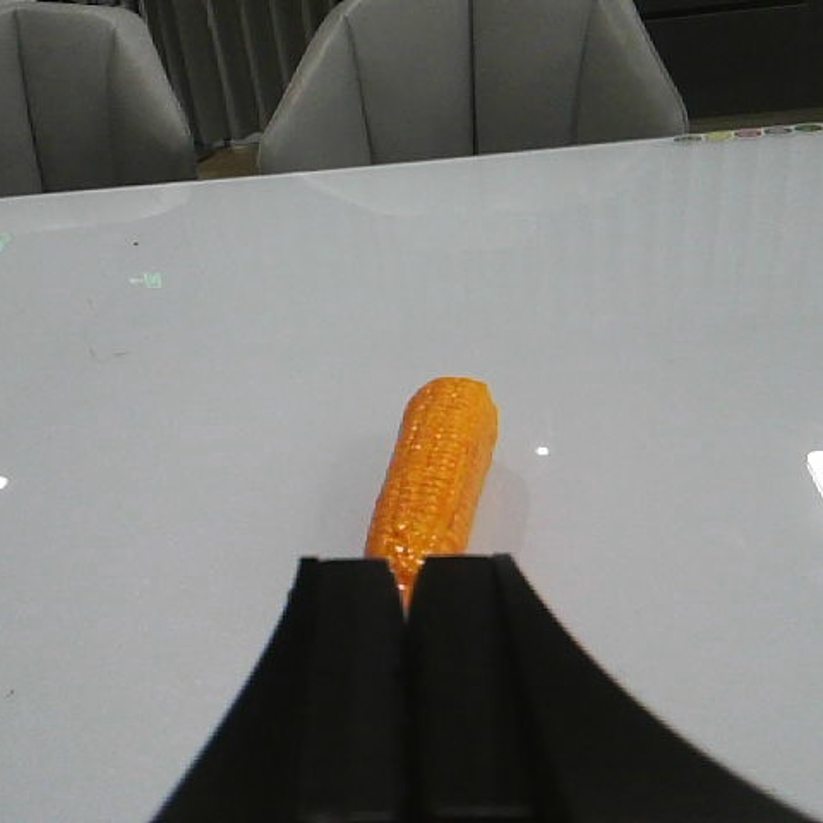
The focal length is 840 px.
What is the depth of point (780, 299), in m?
0.535
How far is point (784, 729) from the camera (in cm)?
27.7
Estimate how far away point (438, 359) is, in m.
0.517
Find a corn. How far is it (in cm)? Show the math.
Position in the image: (439, 463)
Edges: (386, 475), (477, 502)
Apparent size = √((477 − 386)² + (502 − 475)²) = 95 px
Physical size ≈ 4.0 cm
Distance from the camera = focal length × physical size / apparent size = 840 × 4.0 / 95 = 35.4 cm
